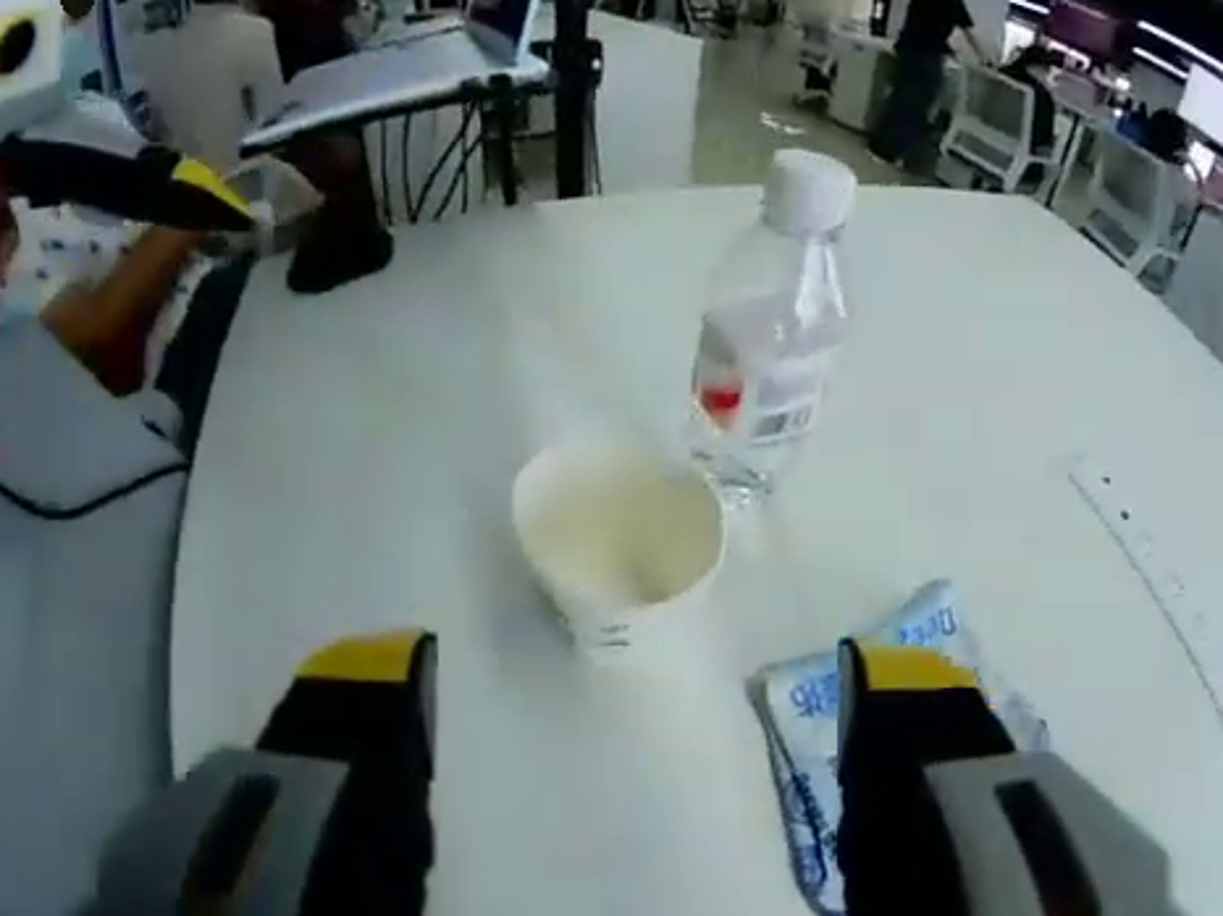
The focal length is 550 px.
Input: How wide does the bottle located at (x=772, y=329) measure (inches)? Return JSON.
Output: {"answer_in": 2.0}
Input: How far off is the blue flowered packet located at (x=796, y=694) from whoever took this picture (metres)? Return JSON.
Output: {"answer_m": 0.199}
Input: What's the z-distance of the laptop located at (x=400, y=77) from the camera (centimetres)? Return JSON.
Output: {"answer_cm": 39.5}
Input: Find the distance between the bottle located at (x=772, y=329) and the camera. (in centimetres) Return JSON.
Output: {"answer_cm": 19.4}
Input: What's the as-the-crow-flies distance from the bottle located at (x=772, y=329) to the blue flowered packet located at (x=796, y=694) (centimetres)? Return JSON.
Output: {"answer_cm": 14.9}
